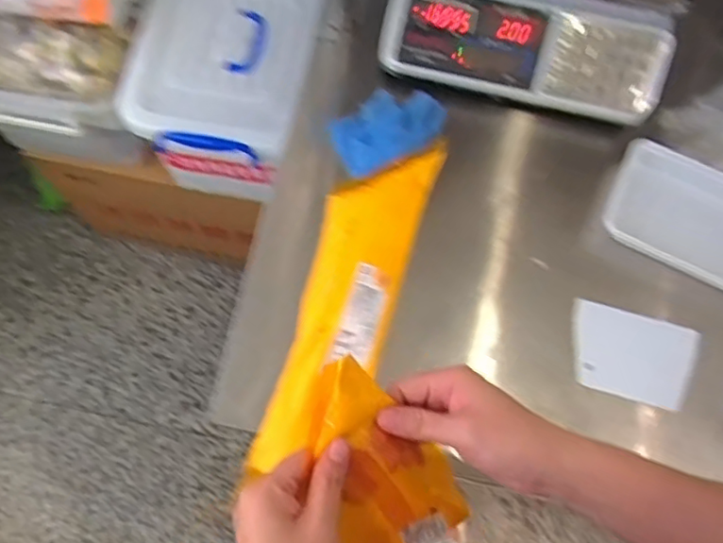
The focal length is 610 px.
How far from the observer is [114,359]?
1.424 m

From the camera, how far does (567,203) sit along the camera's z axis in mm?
743

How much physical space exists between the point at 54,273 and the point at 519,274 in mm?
1226

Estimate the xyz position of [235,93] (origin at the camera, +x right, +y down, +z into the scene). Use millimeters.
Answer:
(-191, -270, 916)

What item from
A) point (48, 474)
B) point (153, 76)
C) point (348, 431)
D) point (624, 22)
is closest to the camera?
point (348, 431)

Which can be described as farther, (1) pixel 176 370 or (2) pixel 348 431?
(1) pixel 176 370

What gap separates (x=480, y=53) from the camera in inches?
28.78

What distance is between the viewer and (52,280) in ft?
4.820

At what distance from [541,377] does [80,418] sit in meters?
1.117

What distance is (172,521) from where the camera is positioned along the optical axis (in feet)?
4.312

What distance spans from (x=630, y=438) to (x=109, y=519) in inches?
44.38

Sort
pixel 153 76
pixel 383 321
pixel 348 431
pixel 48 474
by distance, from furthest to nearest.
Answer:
pixel 48 474 → pixel 153 76 → pixel 383 321 → pixel 348 431

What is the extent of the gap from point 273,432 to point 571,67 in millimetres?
535

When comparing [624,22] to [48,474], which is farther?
[48,474]

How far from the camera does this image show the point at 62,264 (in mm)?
1480

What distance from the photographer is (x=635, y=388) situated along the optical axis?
2.169ft

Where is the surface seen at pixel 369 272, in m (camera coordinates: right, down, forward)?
(0.008, 0.001, 0.636)

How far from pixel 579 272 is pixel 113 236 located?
1169mm

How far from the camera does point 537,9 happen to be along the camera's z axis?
717 mm

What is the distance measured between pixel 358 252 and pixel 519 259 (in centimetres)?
18.6

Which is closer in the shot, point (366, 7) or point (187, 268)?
point (366, 7)

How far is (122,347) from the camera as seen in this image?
4.709 ft

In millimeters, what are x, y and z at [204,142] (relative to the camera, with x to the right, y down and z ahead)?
(-231, -190, 883)
